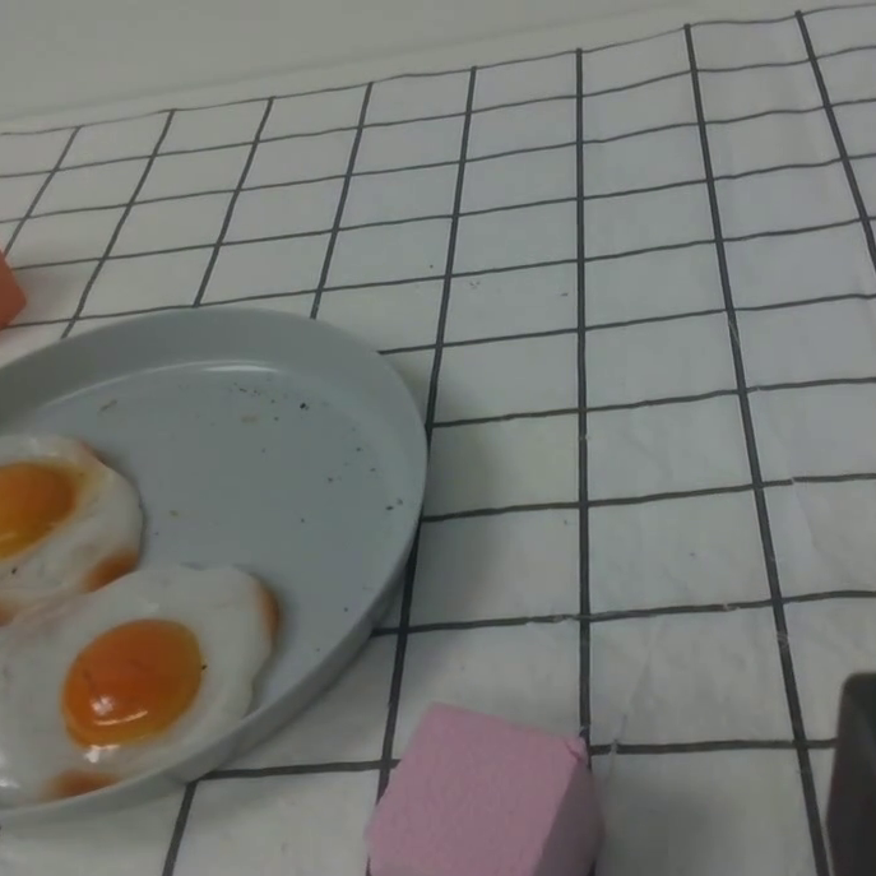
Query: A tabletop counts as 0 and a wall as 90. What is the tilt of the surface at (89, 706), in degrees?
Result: approx. 14°
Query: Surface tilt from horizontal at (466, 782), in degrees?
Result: approx. 5°
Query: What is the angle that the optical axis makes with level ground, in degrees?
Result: approx. 41°
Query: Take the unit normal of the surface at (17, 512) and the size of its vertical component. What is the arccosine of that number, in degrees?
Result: approx. 13°
